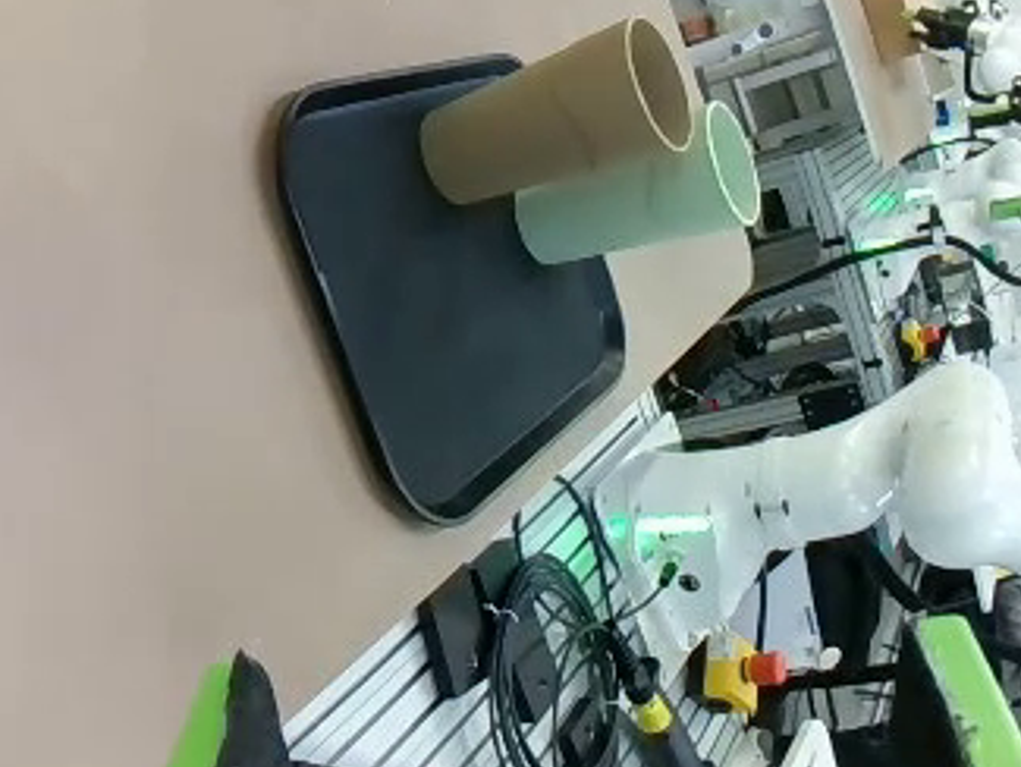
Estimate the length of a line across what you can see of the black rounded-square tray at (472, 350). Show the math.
Physical size ≈ 26.2 cm
Opposite edges: (384, 75), (523, 459)
Apparent size = √((523 - 384)² + (459 - 75)²) = 408 px
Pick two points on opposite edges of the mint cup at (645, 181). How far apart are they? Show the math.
Physical size ≈ 16.9 cm
Opposite edges: (517, 208), (751, 160)
Apparent size = √((751 - 517)² + (208 - 160)²) = 239 px
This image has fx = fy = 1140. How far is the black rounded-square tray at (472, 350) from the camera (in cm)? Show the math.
Depth = focal length · physical size / apparent size = 1140 · 26.2 / 408 = 73.2 cm
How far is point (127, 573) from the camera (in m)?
0.46
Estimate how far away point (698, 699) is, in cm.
121.9
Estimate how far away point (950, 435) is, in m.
0.98
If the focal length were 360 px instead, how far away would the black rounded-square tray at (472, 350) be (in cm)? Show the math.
Depth = focal length · physical size / apparent size = 360 · 26.2 / 408 = 23.1 cm
